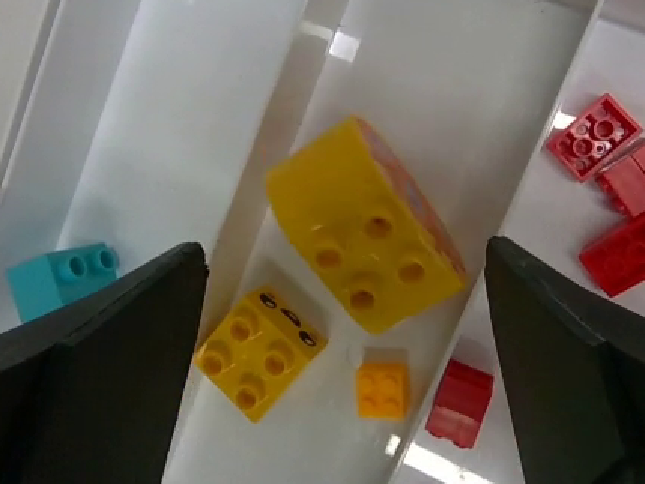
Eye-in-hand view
Carrying the teal lego located at (53, 280) to the white tray located at (244, 5) means a horizontal move to the right in the frame.
Relative to the small orange brick located at (381, 382), the white tray located at (244, 5) is, in the camera's directions, 4.9 centimeters left, 13.0 centimeters up and 2.0 centimeters forward.
In this shot, the vertical image direction of the white tray located at (244, 5) with respect to the teal lego located at (53, 280) is up.
